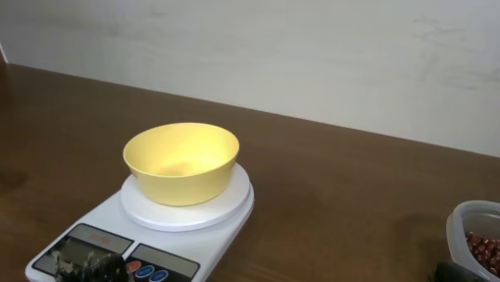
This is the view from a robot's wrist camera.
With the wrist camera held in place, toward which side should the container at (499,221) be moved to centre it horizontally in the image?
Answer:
Left.
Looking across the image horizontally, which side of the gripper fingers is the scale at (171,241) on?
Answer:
Left.
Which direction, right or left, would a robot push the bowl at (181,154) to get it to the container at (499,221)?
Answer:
Right.
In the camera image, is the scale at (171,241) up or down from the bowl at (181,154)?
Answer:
Down.
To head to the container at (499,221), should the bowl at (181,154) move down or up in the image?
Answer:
Down.
